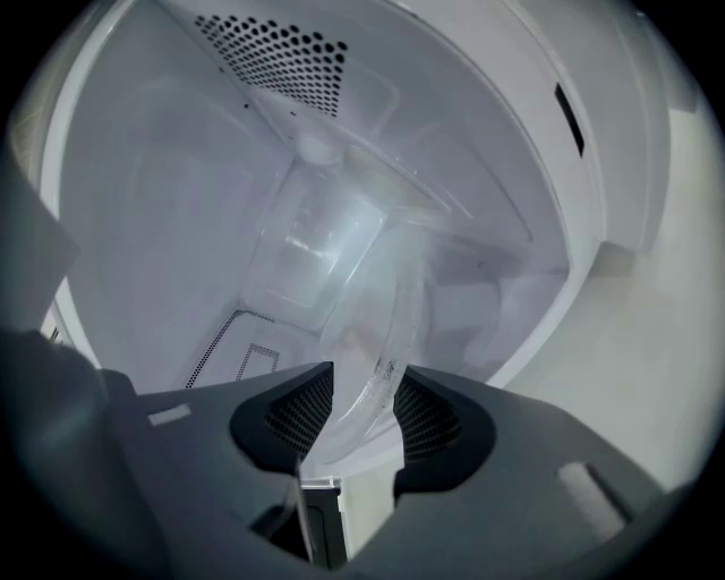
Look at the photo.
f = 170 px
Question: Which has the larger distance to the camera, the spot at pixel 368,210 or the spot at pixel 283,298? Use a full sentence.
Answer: Of the spot at pixel 368,210 and the spot at pixel 283,298, the camera is farther from the spot at pixel 283,298.

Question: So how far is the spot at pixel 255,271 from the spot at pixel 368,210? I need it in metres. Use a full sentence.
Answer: The Euclidean distance from the spot at pixel 255,271 to the spot at pixel 368,210 measures 0.230 meters.

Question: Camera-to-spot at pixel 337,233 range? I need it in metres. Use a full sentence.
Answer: The range from the camera to the spot at pixel 337,233 is 0.294 meters.

